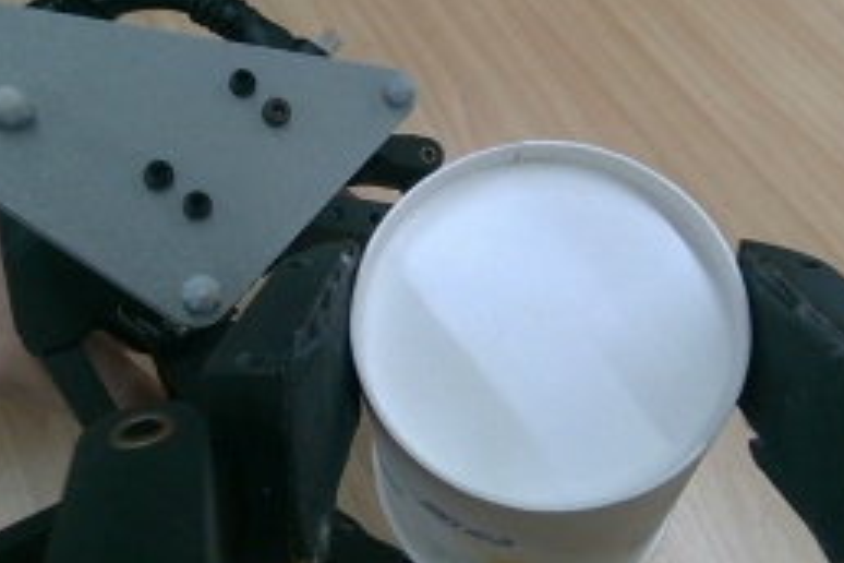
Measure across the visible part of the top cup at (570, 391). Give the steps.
Physical span ~ 4.7 cm
Endpoints: (356, 271), (698, 464)
Apparent span = sqrt((698 - 356)**2 + (464 - 271)**2) = 393 px
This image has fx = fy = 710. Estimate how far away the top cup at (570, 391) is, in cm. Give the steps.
Depth = focal length * physical span / apparent span = 710 * 4.7 / 393 = 8.5 cm
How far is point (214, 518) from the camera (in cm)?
5.4
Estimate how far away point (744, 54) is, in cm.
38.0
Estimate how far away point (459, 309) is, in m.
0.091
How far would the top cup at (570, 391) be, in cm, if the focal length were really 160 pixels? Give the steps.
Depth = focal length * physical span / apparent span = 160 * 4.7 / 393 = 1.9 cm
